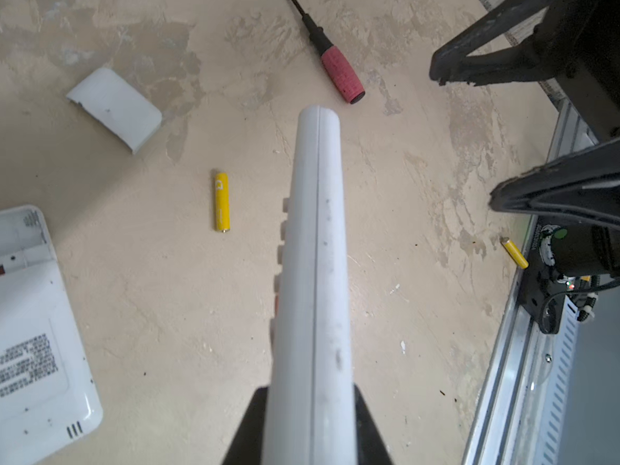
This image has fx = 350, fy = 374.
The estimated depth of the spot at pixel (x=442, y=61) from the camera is 16.0 centimeters.
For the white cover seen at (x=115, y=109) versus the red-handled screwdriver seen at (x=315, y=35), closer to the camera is the white cover.
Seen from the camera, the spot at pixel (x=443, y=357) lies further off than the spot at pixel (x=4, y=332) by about 17.5 centimeters.
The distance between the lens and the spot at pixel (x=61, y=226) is 22.3 centimeters.
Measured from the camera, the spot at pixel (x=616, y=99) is 16.0 centimeters away.
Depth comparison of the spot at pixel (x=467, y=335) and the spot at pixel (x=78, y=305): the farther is the spot at pixel (x=467, y=335).
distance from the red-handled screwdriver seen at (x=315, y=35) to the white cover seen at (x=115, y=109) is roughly 20.6 centimeters
